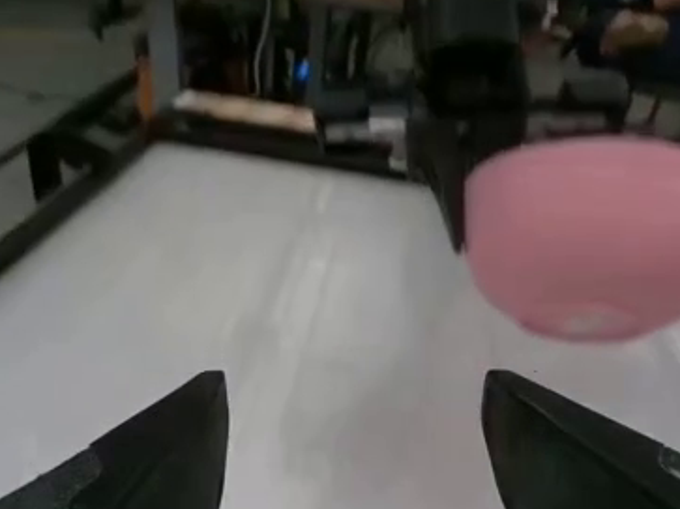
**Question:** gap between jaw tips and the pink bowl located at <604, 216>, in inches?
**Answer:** 8.8 inches.

